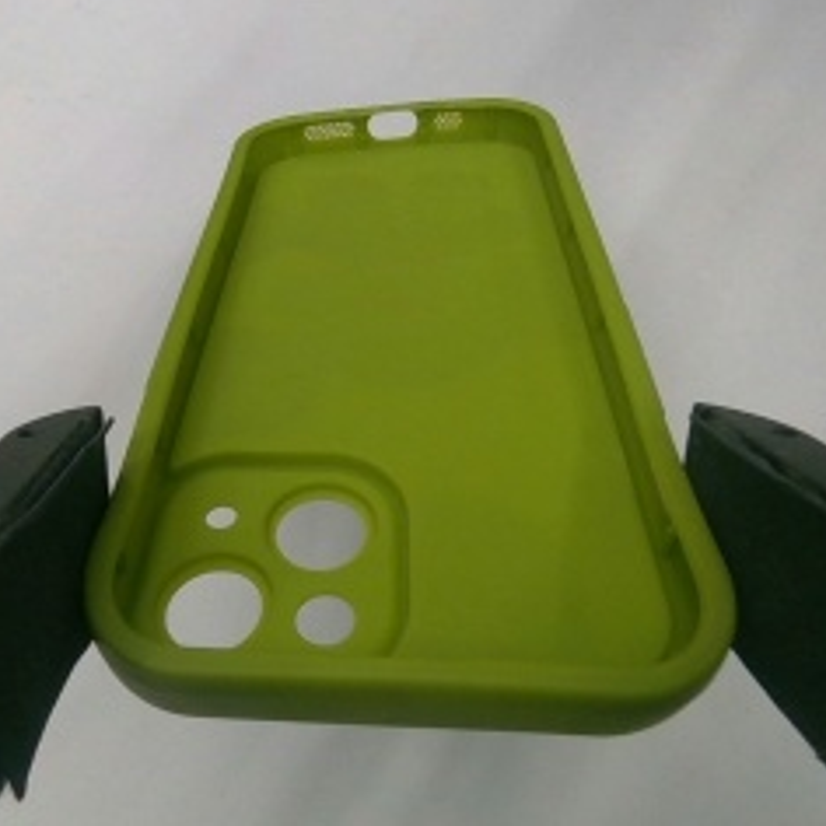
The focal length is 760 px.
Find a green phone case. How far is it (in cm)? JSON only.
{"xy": [411, 425], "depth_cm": 10.5}
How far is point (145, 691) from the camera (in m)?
0.08
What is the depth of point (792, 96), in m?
0.24
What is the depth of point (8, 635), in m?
0.07
